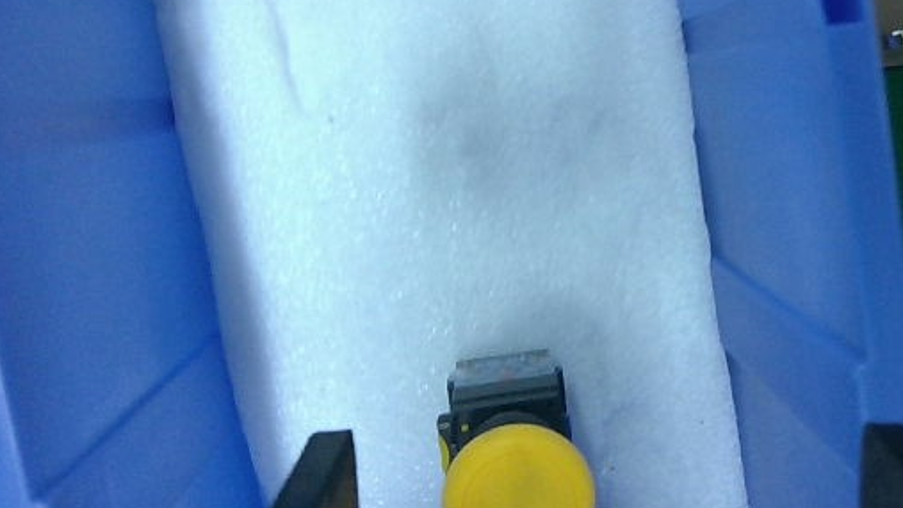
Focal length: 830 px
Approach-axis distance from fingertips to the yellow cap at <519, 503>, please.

about 0.043 m

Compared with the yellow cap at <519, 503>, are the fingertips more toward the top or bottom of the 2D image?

top

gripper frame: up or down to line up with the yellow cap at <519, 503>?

down

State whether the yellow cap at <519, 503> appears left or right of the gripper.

left

